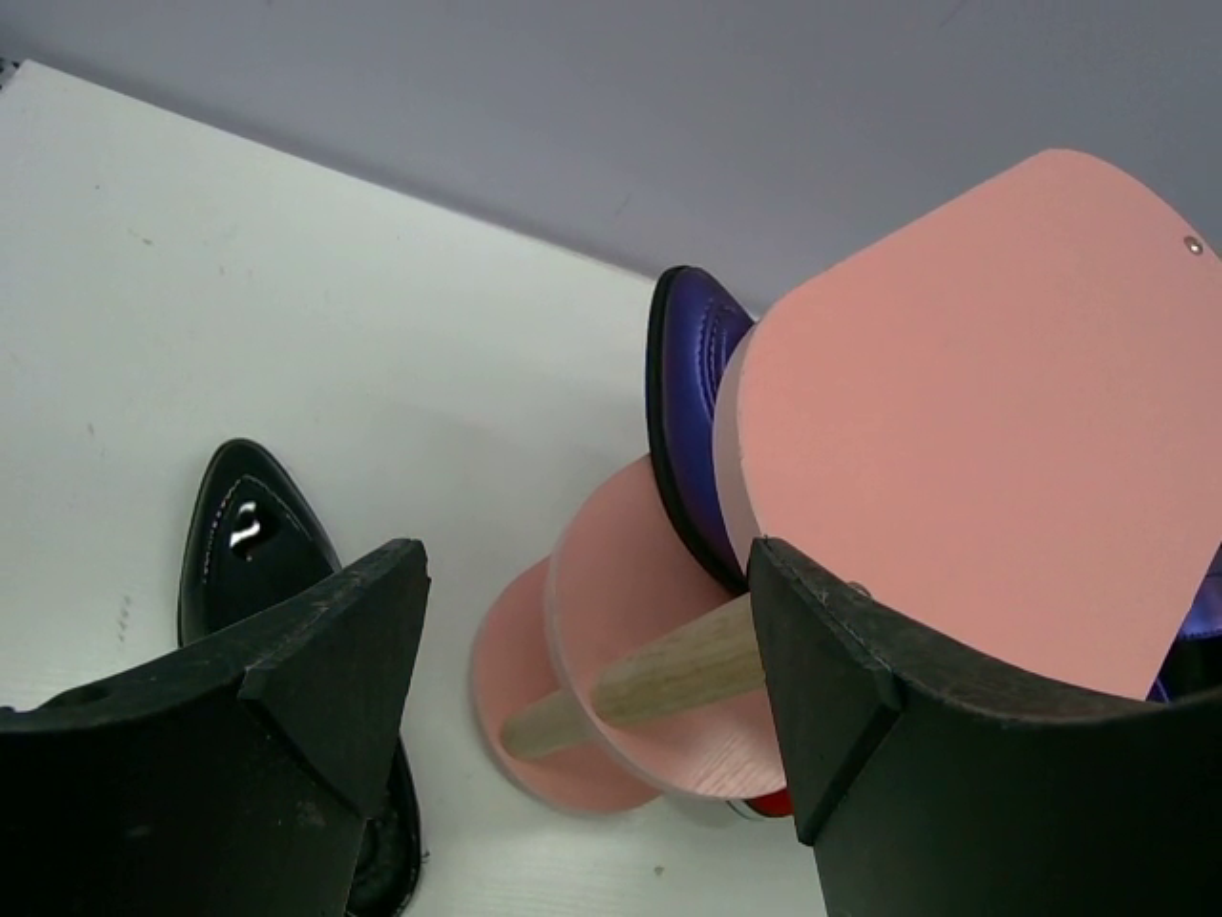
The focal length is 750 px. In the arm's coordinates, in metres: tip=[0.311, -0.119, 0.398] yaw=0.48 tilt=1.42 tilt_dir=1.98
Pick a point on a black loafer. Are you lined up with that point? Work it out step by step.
Black loafer: pixel (260, 549)
Going straight down, the gripper lands at: (357, 781)
Offset right in the image ≈ -0.081 m
Offset up in the image ≈ 0.122 m
Image right, in the arm's axes = (cos(yaw), sin(yaw)) = (cos(0.48), sin(0.48)) = (0.887, 0.462)
Image up, in the arm's axes = (-sin(yaw), cos(yaw)) = (-0.462, 0.887)
Move = offset right × image right + offset up × image up = -0.081 × (0.887, 0.462) + 0.122 × (-0.462, 0.887) = (-0.128, 0.071) m
New position = tip + move = (0.311, -0.119) + (-0.128, 0.071) = (0.183, -0.048) m
Distance to move = √((-0.128)² + 0.071²) = 0.146 m
Lined up (within 0.02 m)? 0.146 ≥ 0.02, so no
